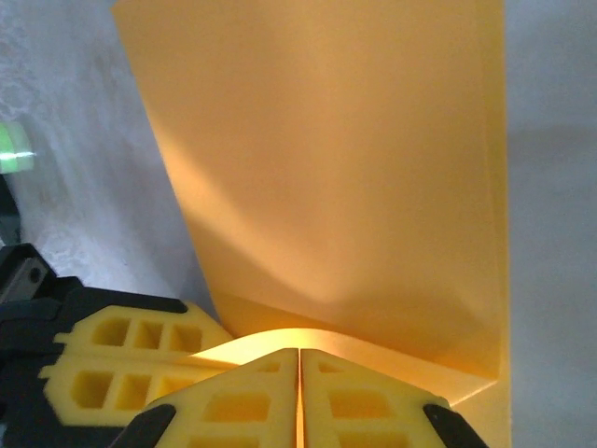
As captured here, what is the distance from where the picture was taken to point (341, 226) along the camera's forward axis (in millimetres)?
89

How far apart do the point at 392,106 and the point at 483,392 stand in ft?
0.199

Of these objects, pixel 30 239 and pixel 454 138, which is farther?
pixel 30 239

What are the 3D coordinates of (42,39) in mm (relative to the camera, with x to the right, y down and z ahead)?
(-140, -103, 198)

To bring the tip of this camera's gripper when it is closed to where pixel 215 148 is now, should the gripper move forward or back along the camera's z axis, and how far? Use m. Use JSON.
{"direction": "forward", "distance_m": 0.022}

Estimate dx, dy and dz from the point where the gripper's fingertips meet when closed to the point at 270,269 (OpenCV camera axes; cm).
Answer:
(-0.9, -2.3, 2.0)

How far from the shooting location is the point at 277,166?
3.88 inches

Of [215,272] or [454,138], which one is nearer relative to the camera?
[454,138]

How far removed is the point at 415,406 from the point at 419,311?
0.022 meters

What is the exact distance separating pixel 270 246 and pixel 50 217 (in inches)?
11.09

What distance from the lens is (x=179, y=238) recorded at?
150 mm

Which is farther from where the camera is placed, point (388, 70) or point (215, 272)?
point (215, 272)

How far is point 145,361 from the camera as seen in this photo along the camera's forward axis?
0.370 ft

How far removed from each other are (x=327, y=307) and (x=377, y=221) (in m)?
0.031

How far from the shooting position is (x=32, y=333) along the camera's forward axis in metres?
0.112

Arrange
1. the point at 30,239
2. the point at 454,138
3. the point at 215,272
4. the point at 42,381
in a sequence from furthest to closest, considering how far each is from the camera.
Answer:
the point at 30,239, the point at 215,272, the point at 42,381, the point at 454,138

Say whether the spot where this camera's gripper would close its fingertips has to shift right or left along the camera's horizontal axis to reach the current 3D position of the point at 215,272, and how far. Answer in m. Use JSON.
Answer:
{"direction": "left", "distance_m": 0.031}

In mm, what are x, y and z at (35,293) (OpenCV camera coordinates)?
(-105, 26, 145)

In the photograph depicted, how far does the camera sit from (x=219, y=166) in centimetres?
11.7

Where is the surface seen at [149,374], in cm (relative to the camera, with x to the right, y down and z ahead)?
(-4.5, 4.4, 11.0)

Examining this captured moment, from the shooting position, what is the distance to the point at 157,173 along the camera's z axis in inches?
5.79

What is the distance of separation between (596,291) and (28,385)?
135mm

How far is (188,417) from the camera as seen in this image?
6.0 centimetres

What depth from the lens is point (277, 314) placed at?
0.117m

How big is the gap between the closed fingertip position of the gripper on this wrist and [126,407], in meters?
0.053

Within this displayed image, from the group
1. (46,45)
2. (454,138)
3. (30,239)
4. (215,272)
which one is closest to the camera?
(454,138)

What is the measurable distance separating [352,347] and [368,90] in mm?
64
